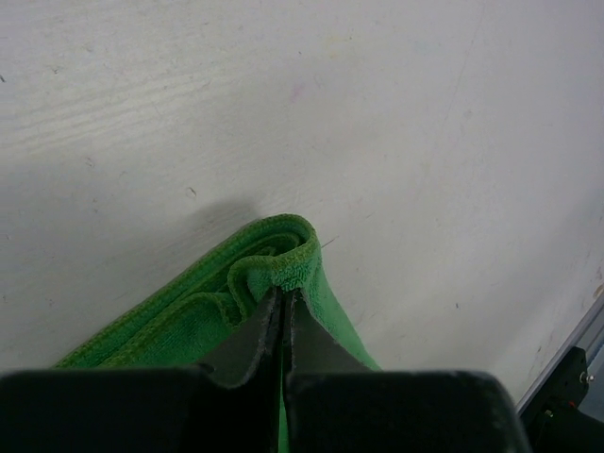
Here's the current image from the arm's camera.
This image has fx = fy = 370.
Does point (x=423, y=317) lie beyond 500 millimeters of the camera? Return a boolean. false
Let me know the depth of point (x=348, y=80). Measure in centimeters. 20.6 centimeters
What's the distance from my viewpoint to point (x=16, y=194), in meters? 0.132 meters
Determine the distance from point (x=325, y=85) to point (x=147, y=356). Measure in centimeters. 16.0 centimeters
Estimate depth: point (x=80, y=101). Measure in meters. 0.139 meters
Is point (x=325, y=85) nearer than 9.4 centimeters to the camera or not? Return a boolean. false
